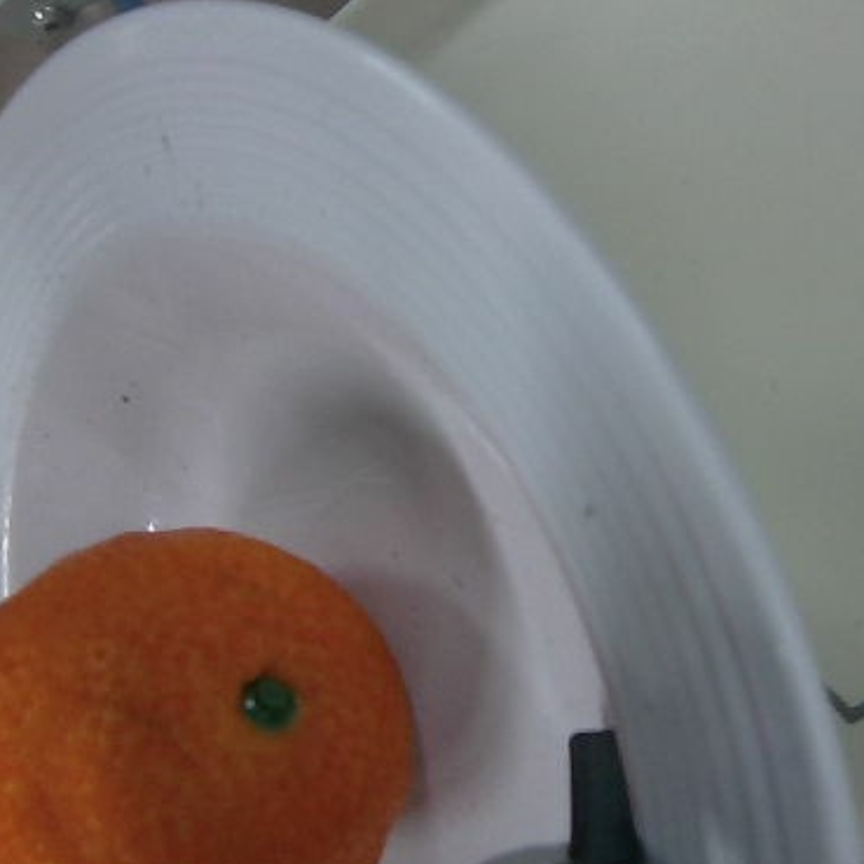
closest to claw, the orange @ (151, 766) or the plate @ (251, 291): The orange
